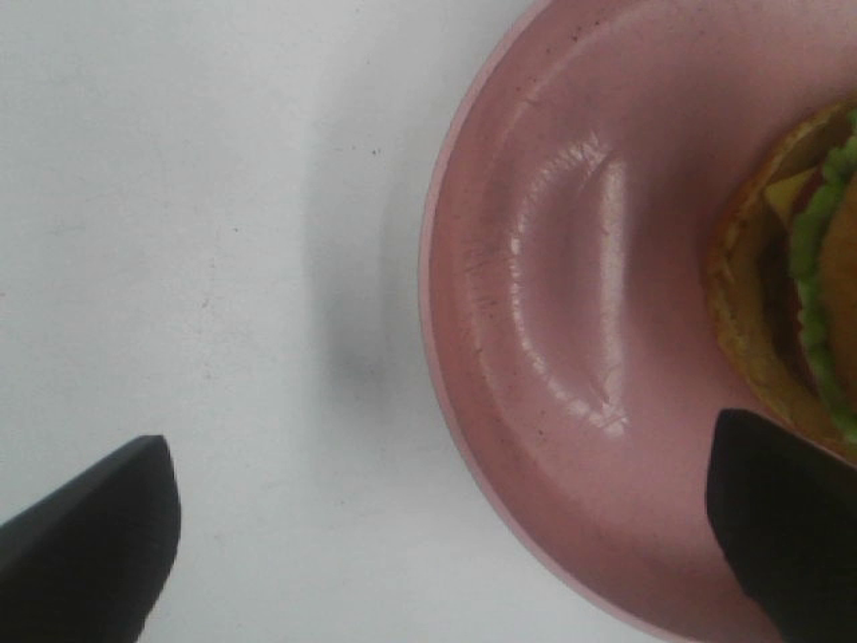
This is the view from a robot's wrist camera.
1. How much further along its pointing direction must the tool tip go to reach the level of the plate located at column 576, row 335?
roughly 3.3 inches
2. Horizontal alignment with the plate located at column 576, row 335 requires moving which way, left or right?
right
